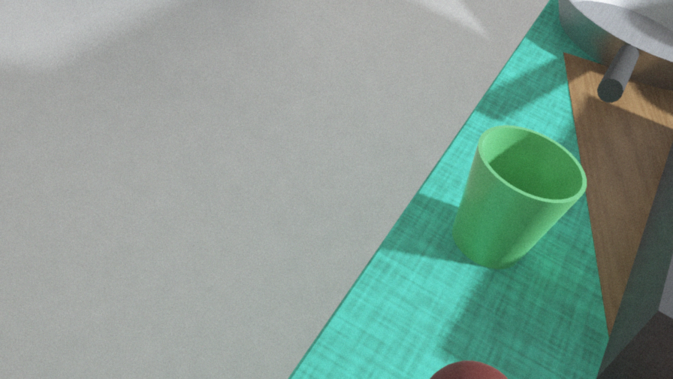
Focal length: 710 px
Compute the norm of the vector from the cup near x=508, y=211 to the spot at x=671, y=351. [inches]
5.0
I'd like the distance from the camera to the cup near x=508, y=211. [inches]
18.6
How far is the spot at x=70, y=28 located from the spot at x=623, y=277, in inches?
66.5
